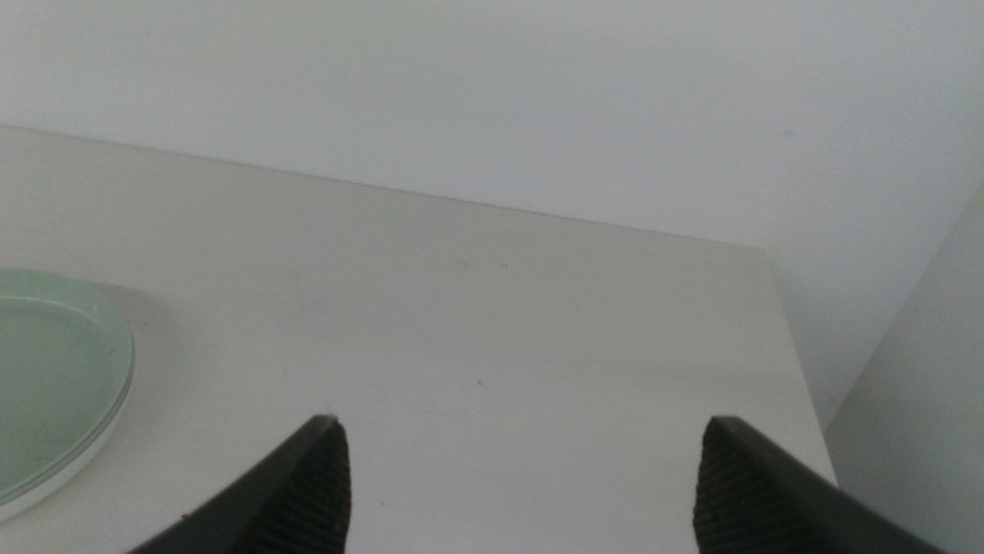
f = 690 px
How far forward is the mint green bowl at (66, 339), measured from the fingertips along where the gripper points? Report lengths in centimeters.

30.6 cm

Tell me whether the mint green bowl is left or right of the end effector.

left

